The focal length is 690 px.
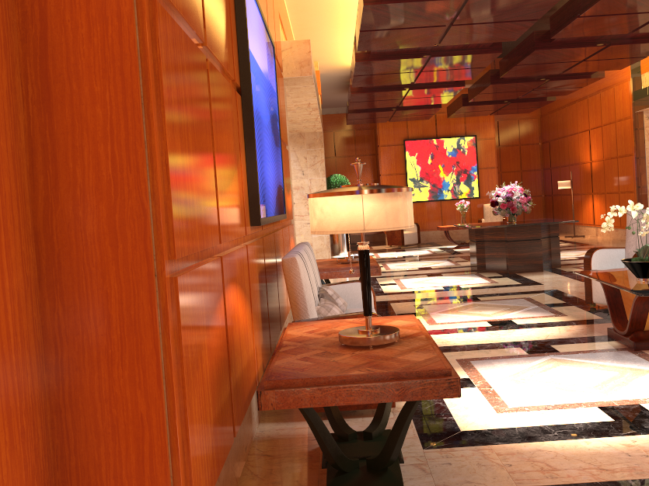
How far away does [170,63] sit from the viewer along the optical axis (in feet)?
6.89

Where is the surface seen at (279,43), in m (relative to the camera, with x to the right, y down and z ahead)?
(-0.47, -2.10, 7.20)

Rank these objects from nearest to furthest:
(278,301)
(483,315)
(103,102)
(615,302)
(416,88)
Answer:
(103,102) < (278,301) < (615,302) < (483,315) < (416,88)

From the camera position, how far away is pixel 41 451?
1.91m

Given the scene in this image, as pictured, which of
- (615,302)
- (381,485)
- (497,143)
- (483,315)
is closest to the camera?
(381,485)

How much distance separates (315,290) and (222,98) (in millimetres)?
1709

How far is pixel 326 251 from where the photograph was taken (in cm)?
1429

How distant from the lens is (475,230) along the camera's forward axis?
10.7 metres

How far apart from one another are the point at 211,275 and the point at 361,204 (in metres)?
0.66

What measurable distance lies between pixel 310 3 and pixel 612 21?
417cm

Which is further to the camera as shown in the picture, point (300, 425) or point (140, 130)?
point (300, 425)

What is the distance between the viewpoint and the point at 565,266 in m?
10.8

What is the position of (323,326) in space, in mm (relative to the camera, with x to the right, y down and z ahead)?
(-3, 424, 3505)

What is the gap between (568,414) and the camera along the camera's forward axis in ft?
12.2

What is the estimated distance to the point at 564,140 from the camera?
18810 millimetres

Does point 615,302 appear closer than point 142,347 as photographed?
No

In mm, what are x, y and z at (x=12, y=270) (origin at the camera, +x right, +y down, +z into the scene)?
(-806, 71, 1803)

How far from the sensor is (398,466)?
9.57 feet

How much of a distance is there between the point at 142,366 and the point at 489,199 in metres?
17.7

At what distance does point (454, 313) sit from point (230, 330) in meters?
4.66

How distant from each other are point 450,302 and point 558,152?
13.0 metres

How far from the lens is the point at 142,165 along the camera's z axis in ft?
6.31
